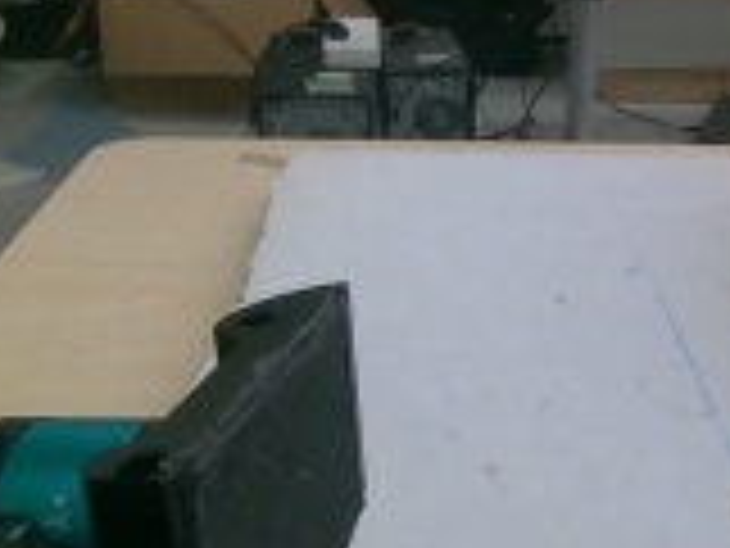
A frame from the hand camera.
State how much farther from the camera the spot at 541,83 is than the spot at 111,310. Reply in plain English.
247 cm behind.

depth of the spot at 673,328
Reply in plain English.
Roughly 29 cm.

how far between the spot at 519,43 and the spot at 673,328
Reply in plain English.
262 cm

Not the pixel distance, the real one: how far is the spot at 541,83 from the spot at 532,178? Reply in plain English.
My estimate is 251 cm.

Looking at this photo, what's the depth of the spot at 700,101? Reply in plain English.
263 cm from the camera.

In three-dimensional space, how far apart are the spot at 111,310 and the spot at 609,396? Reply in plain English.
It comes to 17 cm.

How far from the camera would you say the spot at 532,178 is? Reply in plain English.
Close to 40 cm.

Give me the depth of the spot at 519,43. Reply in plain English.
The camera is 280 cm from the spot at 519,43.

